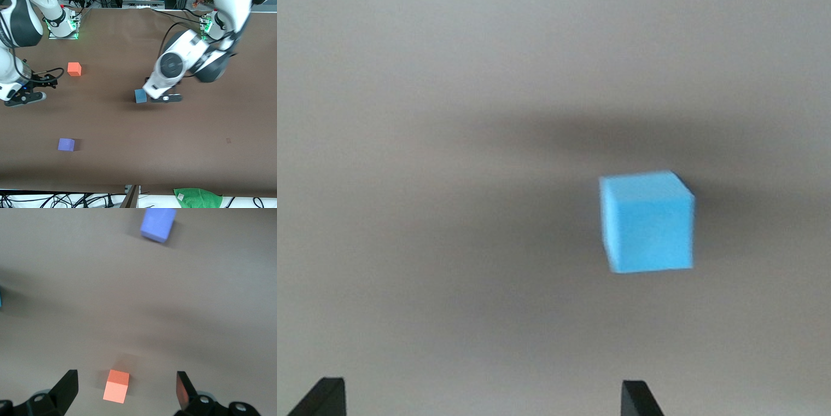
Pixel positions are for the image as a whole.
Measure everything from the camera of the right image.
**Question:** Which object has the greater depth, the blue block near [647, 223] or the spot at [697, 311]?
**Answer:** spot at [697, 311]

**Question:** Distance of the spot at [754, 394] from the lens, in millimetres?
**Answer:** 490

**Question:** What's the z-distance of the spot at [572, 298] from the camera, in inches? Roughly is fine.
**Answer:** 18

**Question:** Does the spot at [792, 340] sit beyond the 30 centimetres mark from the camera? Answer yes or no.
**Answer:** yes

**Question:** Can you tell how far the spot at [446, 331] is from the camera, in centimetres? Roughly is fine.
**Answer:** 46

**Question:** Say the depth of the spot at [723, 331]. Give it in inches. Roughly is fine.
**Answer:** 18

